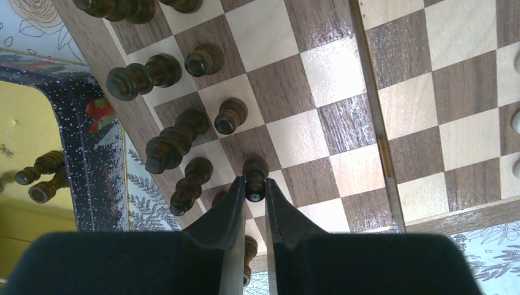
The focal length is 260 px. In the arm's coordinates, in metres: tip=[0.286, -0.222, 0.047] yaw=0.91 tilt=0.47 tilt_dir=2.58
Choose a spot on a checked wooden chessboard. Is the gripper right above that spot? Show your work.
Checked wooden chessboard: pixel (374, 82)
Where the gripper would land: (259, 169)
Offset right in the picture ≈ 0.061 m
Offset up in the picture ≈ 0.055 m
Picture right, in the arm's axes = (cos(yaw), sin(yaw)) = (cos(0.91), sin(0.91)) = (0.614, 0.790)
Picture up, in the arm's axes = (-sin(yaw), cos(yaw)) = (-0.790, 0.614)
Move = offset right * picture right + offset up * picture up = 0.061 * (0.614, 0.790) + 0.055 * (-0.790, 0.614) = (-0.006, 0.082) m
New position = tip + move = (0.286, -0.222) + (-0.006, 0.082) = (0.280, -0.140) m
Length of the move = sqrt((-0.006)^2 + 0.082^2) = 0.082 m
Lined up (within 0.02 m)? 0.082 >= 0.02, so no
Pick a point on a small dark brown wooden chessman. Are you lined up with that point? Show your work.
Small dark brown wooden chessman: pixel (132, 80)
Where the gripper would land: (259, 169)
Offset right in the picture ≈ -0.047 m
Offset up in the picture ≈ 0.061 m
Picture right, in the arm's axes = (cos(yaw), sin(yaw)) = (cos(0.91), sin(0.91)) = (0.614, 0.790)
Picture up, in the arm's axes = (-sin(yaw), cos(yaw)) = (-0.790, 0.614)
Move = offset right * picture right + offset up * picture up = -0.047 * (0.614, 0.790) + 0.061 * (-0.790, 0.614) = (-0.077, 0.000) m
New position = tip + move = (0.286, -0.222) + (-0.077, 0.000) = (0.209, -0.222) m
Length of the move = sqrt((-0.077)^2 + 0.000^2) = 0.077 m
Lined up (within 0.02 m)? 0.077 >= 0.02, so no
